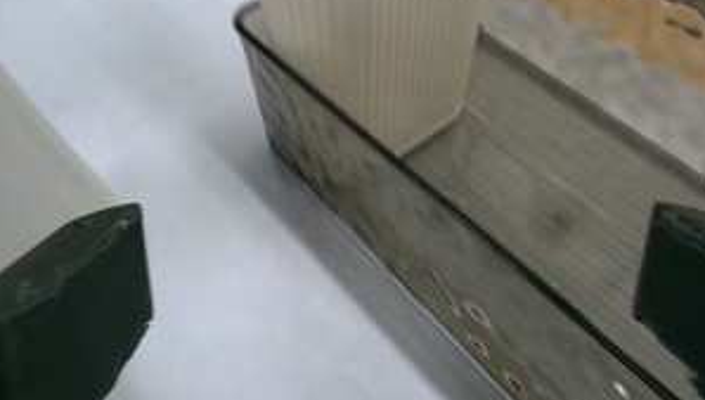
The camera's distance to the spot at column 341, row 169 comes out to 0.19 metres.
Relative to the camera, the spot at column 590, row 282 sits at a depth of 0.22 metres.
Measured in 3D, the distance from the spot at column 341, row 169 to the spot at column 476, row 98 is 0.12 metres.
